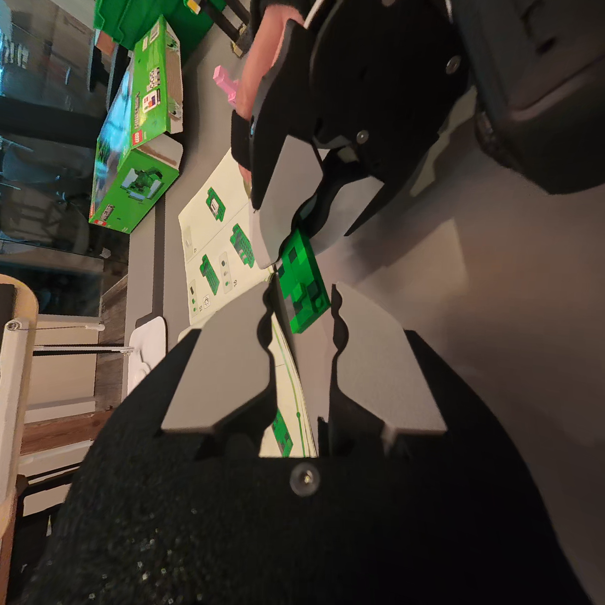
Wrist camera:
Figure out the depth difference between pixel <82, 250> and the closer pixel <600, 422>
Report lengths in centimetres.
229.1 cm.
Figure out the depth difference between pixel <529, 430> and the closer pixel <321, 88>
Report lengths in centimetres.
3.2 cm.
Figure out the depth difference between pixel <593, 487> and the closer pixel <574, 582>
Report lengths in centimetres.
7.4 cm.
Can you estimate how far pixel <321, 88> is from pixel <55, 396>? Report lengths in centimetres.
400.9 cm.
